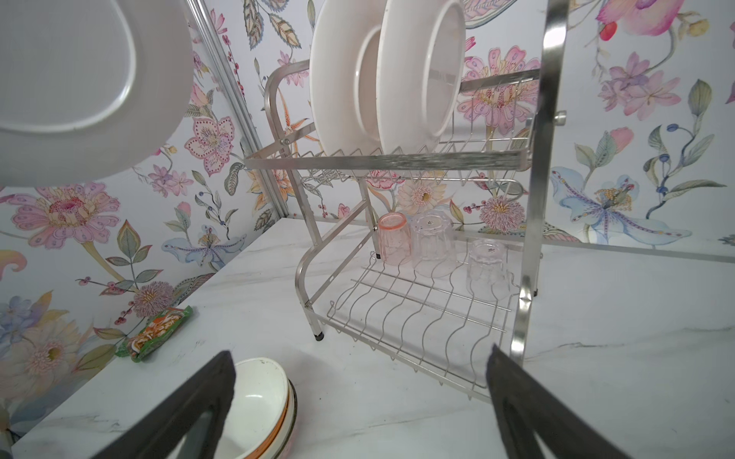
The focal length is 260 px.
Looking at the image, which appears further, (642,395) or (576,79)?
(576,79)

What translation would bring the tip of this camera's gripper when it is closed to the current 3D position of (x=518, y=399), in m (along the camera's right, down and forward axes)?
(0.049, 0.000, -0.018)

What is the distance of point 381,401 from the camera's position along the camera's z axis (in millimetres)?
363

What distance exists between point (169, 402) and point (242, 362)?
340mm

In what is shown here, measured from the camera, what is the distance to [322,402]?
38.4cm

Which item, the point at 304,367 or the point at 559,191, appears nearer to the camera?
the point at 304,367

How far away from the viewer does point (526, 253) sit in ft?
0.814

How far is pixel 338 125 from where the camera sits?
10.27 inches

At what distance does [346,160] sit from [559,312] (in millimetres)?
426

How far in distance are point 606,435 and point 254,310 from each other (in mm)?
591

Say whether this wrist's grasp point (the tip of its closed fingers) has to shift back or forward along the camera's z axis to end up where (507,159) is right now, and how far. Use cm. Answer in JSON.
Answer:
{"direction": "forward", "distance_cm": 5.8}

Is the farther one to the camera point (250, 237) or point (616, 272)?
point (250, 237)

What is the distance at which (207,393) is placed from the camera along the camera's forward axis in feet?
0.257

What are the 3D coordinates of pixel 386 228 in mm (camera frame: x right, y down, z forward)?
(54, 19, 492)

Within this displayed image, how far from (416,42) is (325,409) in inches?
17.19

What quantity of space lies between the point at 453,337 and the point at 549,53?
378 millimetres

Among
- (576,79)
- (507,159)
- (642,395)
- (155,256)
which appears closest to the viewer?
(507,159)

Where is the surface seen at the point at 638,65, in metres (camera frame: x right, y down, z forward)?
(0.430, -0.217, 0.392)

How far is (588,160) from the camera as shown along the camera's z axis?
483 millimetres

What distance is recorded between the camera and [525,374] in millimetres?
76

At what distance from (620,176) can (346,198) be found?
62.5cm

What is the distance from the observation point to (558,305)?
0.420 metres

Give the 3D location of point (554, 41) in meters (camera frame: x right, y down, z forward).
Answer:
(0.129, -0.107, 0.168)

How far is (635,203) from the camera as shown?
479 mm

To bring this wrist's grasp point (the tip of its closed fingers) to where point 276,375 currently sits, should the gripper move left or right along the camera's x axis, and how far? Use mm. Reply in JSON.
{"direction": "left", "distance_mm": 106}

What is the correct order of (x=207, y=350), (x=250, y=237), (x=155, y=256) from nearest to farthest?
(x=207, y=350), (x=155, y=256), (x=250, y=237)

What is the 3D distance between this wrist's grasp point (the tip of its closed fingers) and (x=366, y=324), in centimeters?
40.9
